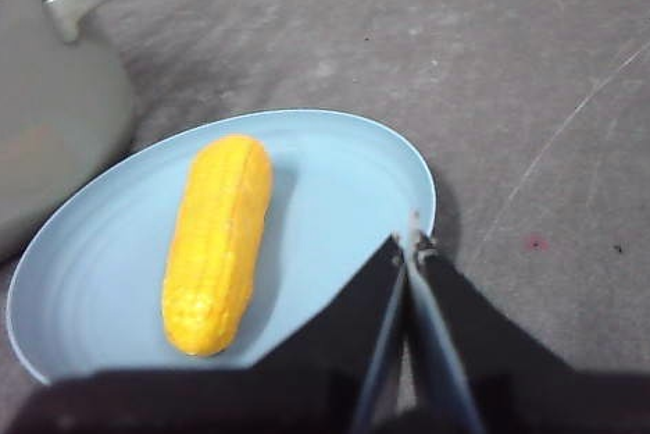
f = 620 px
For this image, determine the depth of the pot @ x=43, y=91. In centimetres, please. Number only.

32.1

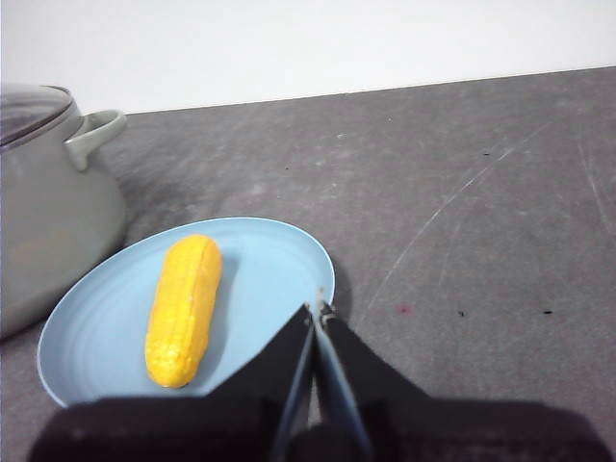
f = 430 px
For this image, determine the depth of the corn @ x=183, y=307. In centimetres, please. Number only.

27.4

